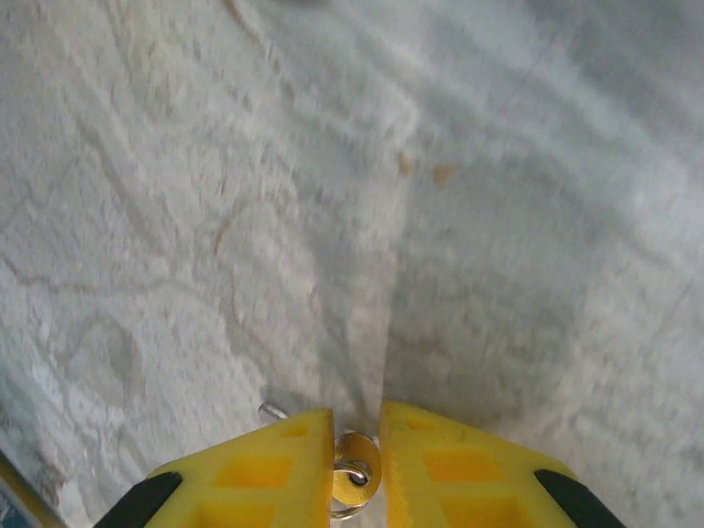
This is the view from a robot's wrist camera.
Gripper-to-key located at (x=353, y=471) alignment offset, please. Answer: Left 0.001 meters and down 0.008 meters.
